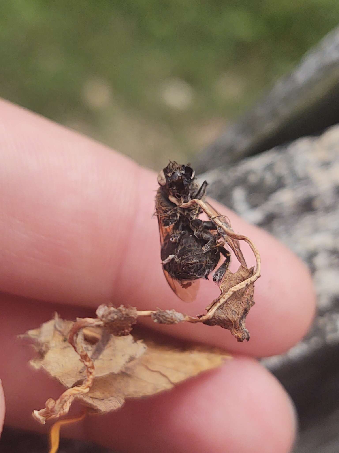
- Between the crumpled dry foliage at pixel column 119, row 364 and the insect leg at pixel column 223, row 266, how far is it? (in millimeters) Leave out the unit.
= 19
- What gripper opening do I need for the dead insect at pixel column 186, row 233? (in millimeters) Leave out the unit.
= 7
- How long is the crumpled dry foliage at pixel column 119, row 364 please? (in millimeters) Leave out the unit.
= 23
- Need to know how long the insect wing at pixel column 178, row 285 is before moving on. (in millimeters) Leave out the unit.
= 11
- How long does the dead insect at pixel column 186, row 233 measure from end to end? (in millimeters) Leave out the unit.
= 16
- The insect wing at pixel column 178, row 285 — how wide is it in reality? (in millimeters) Leave out the unit.
= 4
- Report the depth value at the insect wing at pixel column 178, row 285. (in millimeters) Leave out the unit.
= 87
